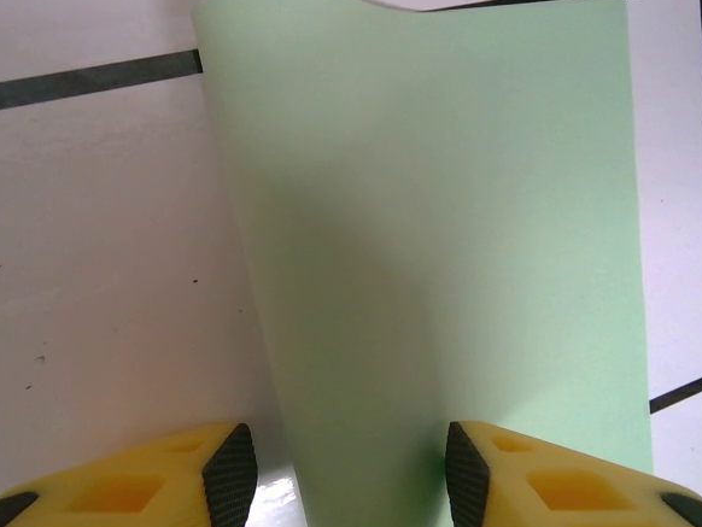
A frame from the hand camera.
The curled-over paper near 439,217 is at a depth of 9.7 centimetres.
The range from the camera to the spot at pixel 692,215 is 11.9 centimetres.
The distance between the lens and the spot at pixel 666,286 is 11.9 centimetres.
